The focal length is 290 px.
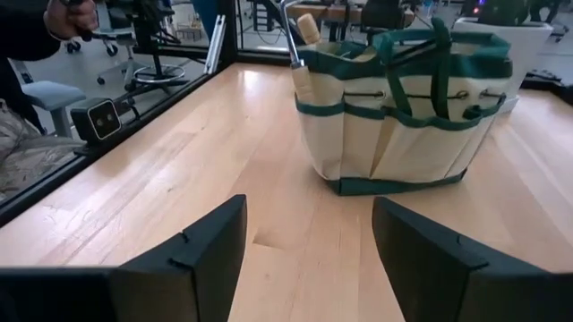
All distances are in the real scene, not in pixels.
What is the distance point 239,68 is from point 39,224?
524mm

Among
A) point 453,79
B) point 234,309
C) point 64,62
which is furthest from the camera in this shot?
point 64,62

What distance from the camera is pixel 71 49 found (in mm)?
3809

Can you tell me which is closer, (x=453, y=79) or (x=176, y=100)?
(x=453, y=79)

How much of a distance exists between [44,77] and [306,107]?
391.3 centimetres

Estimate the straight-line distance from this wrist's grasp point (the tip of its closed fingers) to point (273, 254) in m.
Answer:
0.16

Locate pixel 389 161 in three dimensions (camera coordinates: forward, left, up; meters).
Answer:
(0.290, -0.105, -0.002)

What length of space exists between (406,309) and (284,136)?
0.35m

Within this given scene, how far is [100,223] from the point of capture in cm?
27.6

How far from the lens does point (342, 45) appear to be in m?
0.29

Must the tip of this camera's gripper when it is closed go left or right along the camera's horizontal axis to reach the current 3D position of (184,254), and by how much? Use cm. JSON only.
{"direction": "left", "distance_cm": 3.3}

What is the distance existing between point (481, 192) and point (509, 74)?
0.13 meters

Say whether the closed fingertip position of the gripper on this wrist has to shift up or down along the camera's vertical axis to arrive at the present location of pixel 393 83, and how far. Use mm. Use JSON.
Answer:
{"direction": "up", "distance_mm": 85}

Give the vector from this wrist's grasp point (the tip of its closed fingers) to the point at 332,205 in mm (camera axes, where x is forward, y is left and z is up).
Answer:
(195, -39, -29)

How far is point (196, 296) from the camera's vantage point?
62mm

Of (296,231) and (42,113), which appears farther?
(42,113)

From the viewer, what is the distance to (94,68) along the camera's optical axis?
3331mm

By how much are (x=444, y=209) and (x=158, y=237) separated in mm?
285

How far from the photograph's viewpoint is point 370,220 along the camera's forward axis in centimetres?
28.7

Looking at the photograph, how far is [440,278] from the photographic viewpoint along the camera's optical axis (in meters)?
0.07

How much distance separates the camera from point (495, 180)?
0.35 meters

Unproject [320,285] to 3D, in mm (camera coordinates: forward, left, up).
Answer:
(227, -28, -99)

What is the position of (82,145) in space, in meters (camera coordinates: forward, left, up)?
(0.381, 0.267, 0.019)

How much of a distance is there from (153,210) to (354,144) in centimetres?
21.1

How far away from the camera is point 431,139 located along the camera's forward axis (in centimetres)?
26.9

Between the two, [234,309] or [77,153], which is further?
[77,153]

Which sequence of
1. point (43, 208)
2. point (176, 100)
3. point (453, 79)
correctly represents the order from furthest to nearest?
point (176, 100)
point (43, 208)
point (453, 79)
